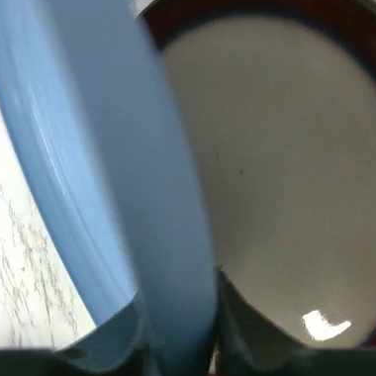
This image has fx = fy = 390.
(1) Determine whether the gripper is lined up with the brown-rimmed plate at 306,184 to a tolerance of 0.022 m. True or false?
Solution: False
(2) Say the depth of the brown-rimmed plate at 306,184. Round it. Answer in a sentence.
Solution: The depth of the brown-rimmed plate at 306,184 is 0.18 m.
